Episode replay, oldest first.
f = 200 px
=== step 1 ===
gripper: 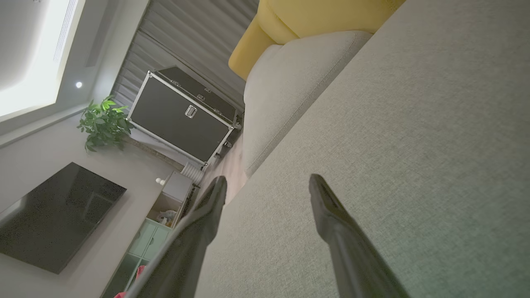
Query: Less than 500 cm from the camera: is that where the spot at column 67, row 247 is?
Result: yes
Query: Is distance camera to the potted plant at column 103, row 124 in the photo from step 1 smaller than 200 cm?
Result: no
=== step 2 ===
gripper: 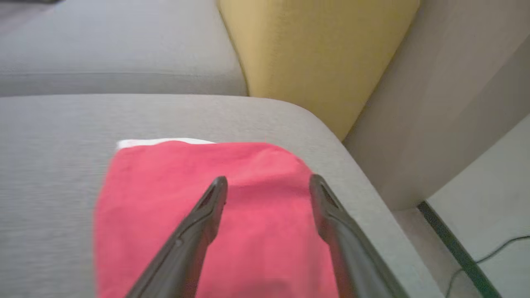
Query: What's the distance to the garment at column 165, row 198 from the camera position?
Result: approx. 14 cm
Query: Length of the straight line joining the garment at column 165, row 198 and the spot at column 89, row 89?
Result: approx. 41 cm
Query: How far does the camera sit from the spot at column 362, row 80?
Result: approx. 49 cm
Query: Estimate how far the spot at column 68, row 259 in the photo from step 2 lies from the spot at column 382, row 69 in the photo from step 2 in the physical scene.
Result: approx. 61 cm
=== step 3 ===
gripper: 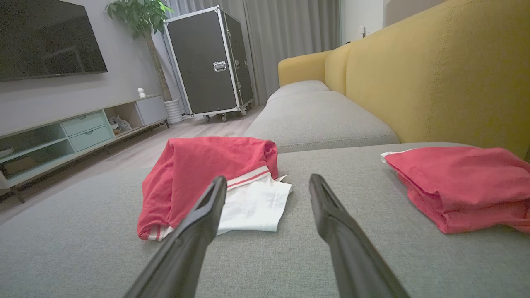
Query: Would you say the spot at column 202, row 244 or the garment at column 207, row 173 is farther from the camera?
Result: the garment at column 207, row 173
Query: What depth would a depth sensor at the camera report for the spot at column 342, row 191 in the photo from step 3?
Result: approx. 31 cm
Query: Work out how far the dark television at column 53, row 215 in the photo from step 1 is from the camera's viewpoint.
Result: approx. 195 cm
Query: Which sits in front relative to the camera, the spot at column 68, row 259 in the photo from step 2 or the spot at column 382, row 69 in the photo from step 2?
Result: the spot at column 68, row 259 in the photo from step 2
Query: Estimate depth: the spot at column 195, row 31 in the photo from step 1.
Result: approx. 315 cm
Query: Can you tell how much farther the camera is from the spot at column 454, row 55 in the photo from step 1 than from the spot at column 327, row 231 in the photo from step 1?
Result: approx. 11 cm
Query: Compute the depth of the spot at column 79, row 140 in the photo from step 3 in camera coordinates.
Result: approx. 185 cm
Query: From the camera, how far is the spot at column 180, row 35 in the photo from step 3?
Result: approx. 244 cm
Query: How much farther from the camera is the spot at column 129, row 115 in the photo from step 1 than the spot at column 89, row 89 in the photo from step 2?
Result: 218 cm
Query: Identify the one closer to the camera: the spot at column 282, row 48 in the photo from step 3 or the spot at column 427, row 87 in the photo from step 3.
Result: the spot at column 427, row 87 in the photo from step 3
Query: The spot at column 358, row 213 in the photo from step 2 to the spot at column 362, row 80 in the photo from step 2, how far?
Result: approx. 39 cm
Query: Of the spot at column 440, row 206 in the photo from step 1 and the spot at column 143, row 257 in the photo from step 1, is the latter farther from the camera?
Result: yes
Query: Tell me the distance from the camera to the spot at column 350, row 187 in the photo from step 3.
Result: approx. 31 cm
